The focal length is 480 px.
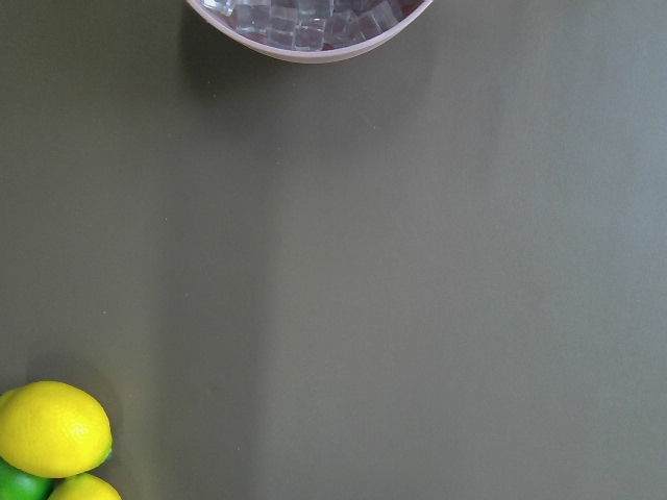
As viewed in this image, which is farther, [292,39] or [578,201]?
[578,201]

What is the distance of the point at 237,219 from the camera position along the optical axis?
1.310ft

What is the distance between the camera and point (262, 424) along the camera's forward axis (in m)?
0.413

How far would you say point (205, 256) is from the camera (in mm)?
402

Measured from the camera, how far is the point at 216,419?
16.26 inches

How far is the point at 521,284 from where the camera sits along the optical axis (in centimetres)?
40.3

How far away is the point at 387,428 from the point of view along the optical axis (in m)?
0.413

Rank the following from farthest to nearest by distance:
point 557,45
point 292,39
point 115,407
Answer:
1. point 115,407
2. point 557,45
3. point 292,39

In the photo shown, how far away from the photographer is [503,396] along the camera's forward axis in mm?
410

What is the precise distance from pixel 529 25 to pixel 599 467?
37.7cm

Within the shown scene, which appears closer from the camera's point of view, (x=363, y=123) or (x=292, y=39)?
(x=292, y=39)

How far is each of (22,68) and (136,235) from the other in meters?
0.163

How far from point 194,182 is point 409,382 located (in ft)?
0.807

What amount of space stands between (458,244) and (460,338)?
0.079 metres

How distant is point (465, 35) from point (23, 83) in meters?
0.360

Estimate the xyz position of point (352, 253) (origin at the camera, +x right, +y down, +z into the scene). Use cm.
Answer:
(1.5, 0.4, 40.1)

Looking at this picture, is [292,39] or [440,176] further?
[440,176]

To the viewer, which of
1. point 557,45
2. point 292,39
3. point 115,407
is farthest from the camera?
point 115,407

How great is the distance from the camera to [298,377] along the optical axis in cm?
41.0

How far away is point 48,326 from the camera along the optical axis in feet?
1.334

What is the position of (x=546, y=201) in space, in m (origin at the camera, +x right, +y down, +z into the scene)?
(0.175, -0.039, 0.397)

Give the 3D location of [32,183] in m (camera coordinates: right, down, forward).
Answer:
(-0.249, -0.053, 0.397)
